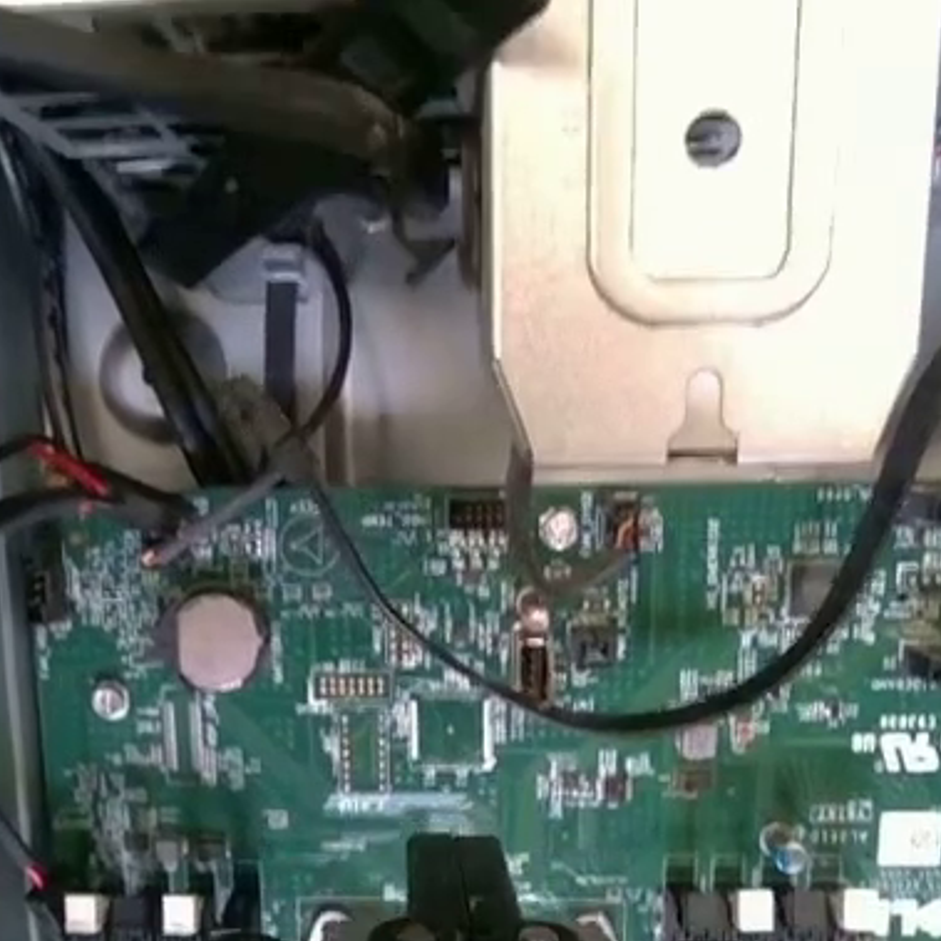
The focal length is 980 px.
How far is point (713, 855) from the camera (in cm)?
21.0
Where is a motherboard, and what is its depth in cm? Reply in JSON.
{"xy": [922, 825], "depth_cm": 20.5}
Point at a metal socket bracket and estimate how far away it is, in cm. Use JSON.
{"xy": [708, 155], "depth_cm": 10.9}
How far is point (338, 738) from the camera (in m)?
0.21
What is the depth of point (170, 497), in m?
0.17
